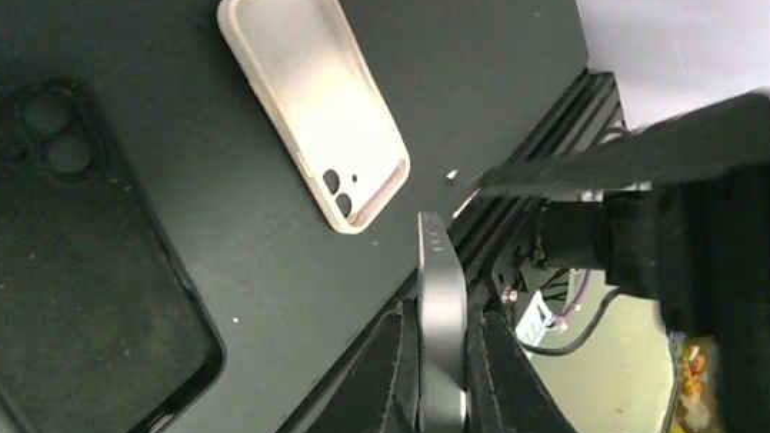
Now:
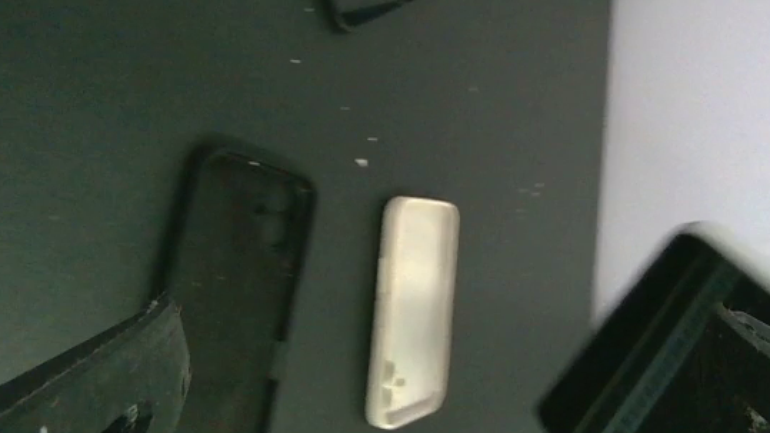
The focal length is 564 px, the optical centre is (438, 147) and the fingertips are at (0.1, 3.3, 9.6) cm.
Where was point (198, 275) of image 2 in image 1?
out of view
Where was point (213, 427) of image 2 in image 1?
[148, 370]
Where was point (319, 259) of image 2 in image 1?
[162, 138]
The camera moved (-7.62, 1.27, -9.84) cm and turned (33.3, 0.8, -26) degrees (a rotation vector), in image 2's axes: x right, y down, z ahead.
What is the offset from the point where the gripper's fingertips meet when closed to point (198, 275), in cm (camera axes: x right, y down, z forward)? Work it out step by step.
Same point in image 1: out of view, so can't triangulate
Estimated depth ≈ 25.7 cm
Right of the camera = (x - centre x) × depth / focal length = (198 - 438) × 25.7 / 564 = -10.9 cm
Down from the camera = (y - centre y) × depth / focal length = (275 - 147) × 25.7 / 564 = 5.8 cm
From the fingertips = (right, down, depth) - fingertips = (-10.9, 5.8, 25.7) - (0.1, 3.3, 9.6) = (-11.0, 2.5, 16.1) cm
Between the fingers? no
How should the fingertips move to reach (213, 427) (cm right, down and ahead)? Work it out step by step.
Same point in image 1: (148, 370)
Lens distortion: small
Corrected for the turn = (148, 370) rotated by (-33.3, -0.8, 26) degrees = (-190, 644)
Parallax in x = -190 - 213 = -403 px
Pixels from centre = -190 - 438 = -628 px
Depth = (focal length × move right - pixels from centre × move ahead) / parallax = (564 × (-7.62) - (-628) × (-9.84)) / (-403) = (-4297.68 - 6179.52) / (-403) = -10477.2 / (-403) = 26.0 cm
Right of the camera ≈ -10.5 cm
Down from the camera ≈ 13.1 cm
From the fingertips = (right, down, depth) - fingertips = (-10.5, 13.1, 26.0) - (0.1, 3.3, 9.6) = (-10.6, 9.8, 16.4) cm
Between the fingers? no
